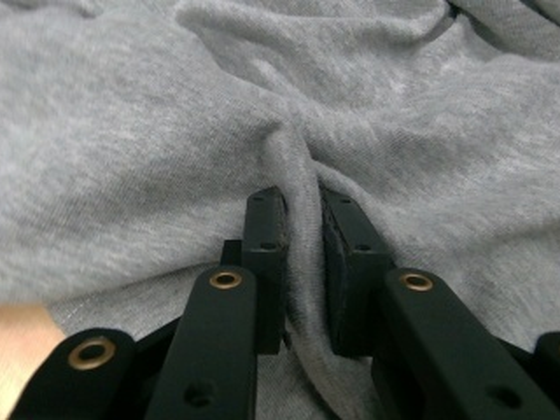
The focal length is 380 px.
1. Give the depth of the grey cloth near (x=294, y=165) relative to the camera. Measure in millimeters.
About 105 mm from the camera.
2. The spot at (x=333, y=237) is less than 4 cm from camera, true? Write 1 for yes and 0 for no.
0
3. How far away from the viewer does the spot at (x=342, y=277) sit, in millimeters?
Maybe 76 mm.
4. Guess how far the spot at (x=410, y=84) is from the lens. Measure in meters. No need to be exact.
Maybe 0.15 m.
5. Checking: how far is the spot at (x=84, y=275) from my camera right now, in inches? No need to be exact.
It's roughly 4 in from the lens.
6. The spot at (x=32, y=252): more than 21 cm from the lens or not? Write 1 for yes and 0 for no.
0
